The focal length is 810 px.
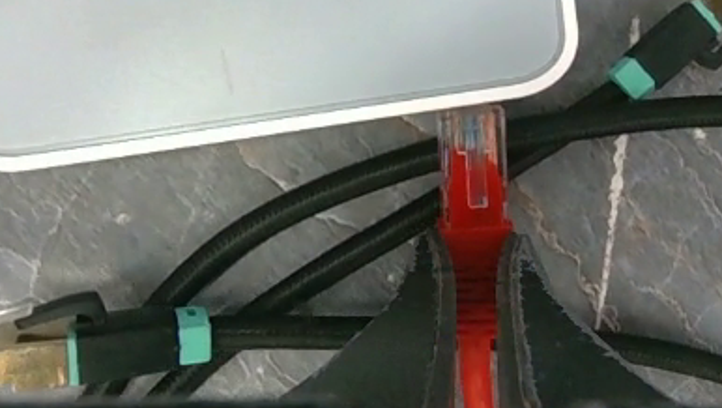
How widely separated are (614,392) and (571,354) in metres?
0.012

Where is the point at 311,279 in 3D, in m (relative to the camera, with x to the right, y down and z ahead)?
(-0.009, 0.014, 0.158)

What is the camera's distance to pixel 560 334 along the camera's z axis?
0.094 meters

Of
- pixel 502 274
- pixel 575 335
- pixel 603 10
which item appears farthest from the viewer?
pixel 603 10

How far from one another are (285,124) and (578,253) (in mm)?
69

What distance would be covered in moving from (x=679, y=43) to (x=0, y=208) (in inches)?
5.05

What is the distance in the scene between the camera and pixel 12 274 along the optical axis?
0.159 metres

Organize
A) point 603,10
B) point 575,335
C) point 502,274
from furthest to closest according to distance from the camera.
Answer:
point 603,10 → point 502,274 → point 575,335

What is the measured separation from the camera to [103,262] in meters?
0.159

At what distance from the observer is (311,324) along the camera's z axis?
6.25 inches

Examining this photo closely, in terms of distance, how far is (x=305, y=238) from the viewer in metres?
0.160

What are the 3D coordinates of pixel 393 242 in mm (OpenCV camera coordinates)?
(7, 7, 158)

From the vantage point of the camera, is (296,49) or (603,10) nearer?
(296,49)

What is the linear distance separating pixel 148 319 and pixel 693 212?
10.9 centimetres

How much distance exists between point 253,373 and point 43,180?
53 mm

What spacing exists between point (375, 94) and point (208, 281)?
0.052 m

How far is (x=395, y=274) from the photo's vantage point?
0.162 metres

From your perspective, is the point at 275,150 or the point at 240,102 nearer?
the point at 240,102

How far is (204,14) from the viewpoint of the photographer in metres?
0.127

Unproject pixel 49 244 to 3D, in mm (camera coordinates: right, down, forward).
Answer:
(-56, 7, 159)

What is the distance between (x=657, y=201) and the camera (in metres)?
0.162

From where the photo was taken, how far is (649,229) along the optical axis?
0.535ft

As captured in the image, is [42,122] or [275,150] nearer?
[42,122]
